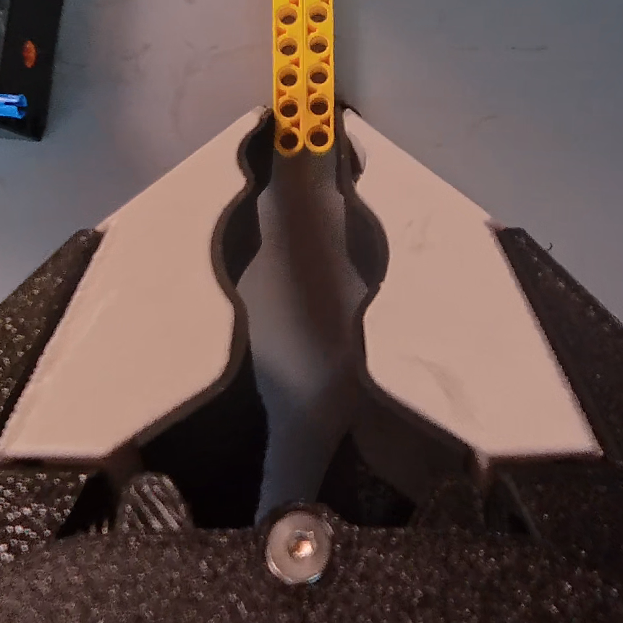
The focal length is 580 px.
Taking depth into account, pixel (617, 399) and pixel (157, 473) are 5.4 centimeters apart.
Taking depth into account, pixel (578, 220) and pixel (204, 160) are 9.9 centimeters apart.
Taking depth into account, pixel (227, 448) and pixel (611, 496) are 4.3 centimeters apart.
In the depth comparison of pixel (617, 399) and pixel (578, 220), the closer one is pixel (617, 399).
